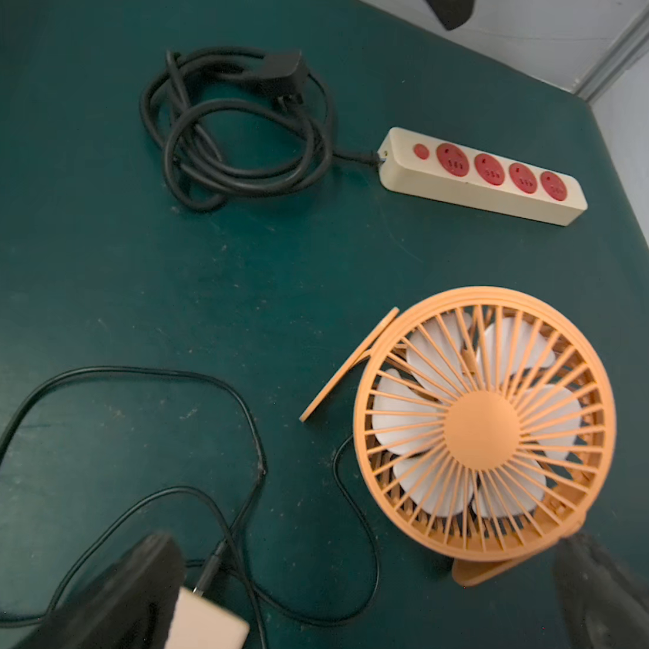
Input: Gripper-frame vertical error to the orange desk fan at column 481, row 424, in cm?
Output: It's 3.4 cm down in the gripper's frame.
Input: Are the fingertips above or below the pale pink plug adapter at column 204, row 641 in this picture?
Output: In the picture, the fingertips are above the pale pink plug adapter at column 204, row 641.
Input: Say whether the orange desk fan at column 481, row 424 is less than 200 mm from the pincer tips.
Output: yes
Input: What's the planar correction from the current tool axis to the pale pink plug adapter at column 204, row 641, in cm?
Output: It's 7.2 cm left and 11.1 cm down.
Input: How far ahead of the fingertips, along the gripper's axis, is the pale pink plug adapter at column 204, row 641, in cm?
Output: 4.0 cm or so.
